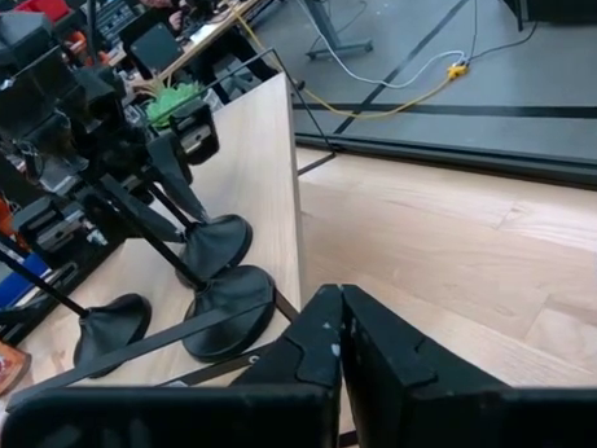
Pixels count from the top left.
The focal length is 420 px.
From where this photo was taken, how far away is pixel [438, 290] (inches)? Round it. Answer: around 15in
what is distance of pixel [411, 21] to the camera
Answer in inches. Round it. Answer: around 120in
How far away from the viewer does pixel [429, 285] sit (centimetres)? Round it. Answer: around 38cm
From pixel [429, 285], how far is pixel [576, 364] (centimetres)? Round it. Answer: around 13cm
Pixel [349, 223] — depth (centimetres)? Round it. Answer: around 50cm
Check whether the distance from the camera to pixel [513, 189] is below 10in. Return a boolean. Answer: false
